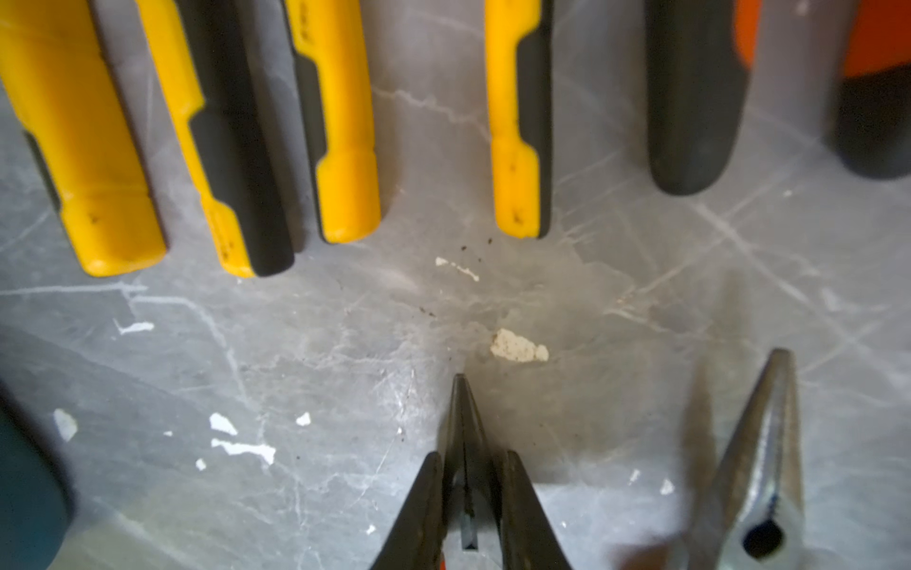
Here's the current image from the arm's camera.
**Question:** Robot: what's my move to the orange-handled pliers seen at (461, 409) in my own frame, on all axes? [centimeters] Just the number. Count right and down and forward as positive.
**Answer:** -0.1, -2.1, 0.2

